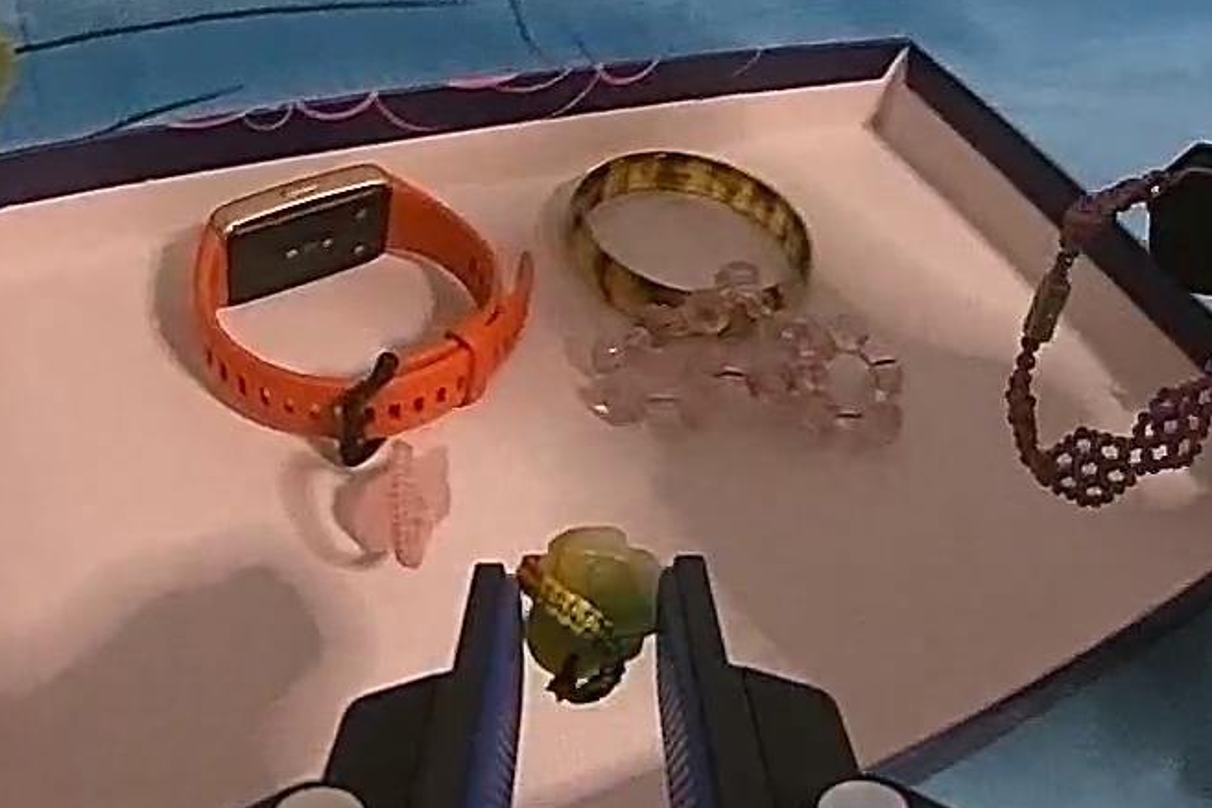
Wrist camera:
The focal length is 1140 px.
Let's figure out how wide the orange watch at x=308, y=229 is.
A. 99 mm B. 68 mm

B

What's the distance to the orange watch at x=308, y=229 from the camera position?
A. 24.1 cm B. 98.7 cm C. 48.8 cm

A

